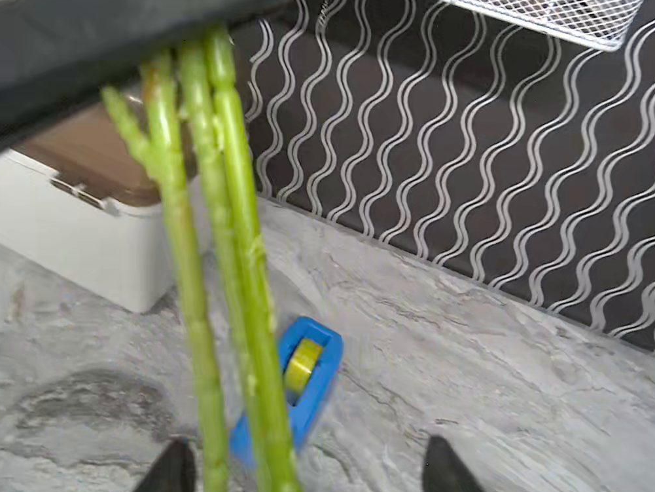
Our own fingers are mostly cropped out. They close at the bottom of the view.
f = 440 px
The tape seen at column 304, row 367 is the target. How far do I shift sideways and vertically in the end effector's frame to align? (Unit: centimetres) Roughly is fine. 1 cm left / 18 cm down.
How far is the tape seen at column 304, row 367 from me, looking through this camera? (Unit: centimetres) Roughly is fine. 37 cm.
